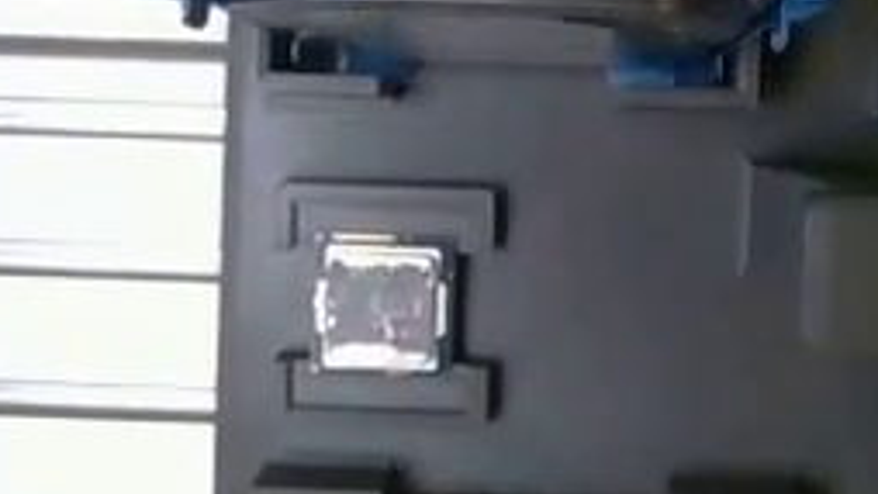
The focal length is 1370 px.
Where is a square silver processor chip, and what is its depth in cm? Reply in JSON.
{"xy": [381, 285], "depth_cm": 35.9}
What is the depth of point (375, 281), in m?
0.359
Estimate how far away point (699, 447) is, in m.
0.371
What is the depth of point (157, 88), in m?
0.376
